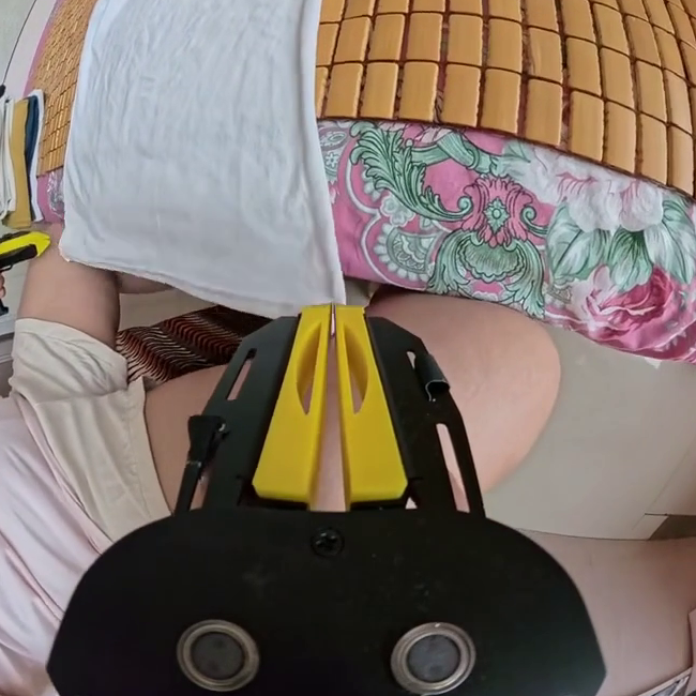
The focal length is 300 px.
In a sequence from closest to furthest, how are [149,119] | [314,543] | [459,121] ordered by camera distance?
[314,543] → [459,121] → [149,119]

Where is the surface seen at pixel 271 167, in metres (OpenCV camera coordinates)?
(-0.050, -0.118, 0.169)

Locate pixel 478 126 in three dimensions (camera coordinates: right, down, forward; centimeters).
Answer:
(7.0, -11.1, 12.0)

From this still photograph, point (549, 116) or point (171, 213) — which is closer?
point (549, 116)

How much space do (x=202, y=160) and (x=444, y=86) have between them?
0.18 meters

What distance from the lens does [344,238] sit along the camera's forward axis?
0.605 feet

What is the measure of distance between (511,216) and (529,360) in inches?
3.23

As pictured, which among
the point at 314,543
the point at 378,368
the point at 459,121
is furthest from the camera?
the point at 459,121

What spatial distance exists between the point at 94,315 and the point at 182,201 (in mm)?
283

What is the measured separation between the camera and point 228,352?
41.5 centimetres

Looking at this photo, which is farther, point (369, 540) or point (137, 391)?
point (137, 391)

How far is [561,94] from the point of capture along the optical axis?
0.10 m

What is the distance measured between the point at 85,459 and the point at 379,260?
0.30m

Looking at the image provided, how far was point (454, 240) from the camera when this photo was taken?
0.15m

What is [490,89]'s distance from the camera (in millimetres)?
109

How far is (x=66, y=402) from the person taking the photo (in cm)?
22.6

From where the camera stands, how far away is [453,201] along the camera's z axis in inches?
5.61

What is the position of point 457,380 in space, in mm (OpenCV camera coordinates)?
(58, 18, 153)

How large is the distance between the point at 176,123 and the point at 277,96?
0.11m

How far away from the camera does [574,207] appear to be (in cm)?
12.0

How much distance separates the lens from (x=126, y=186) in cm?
22.7

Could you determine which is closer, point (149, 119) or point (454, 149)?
point (454, 149)

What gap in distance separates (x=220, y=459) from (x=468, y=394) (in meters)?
0.12
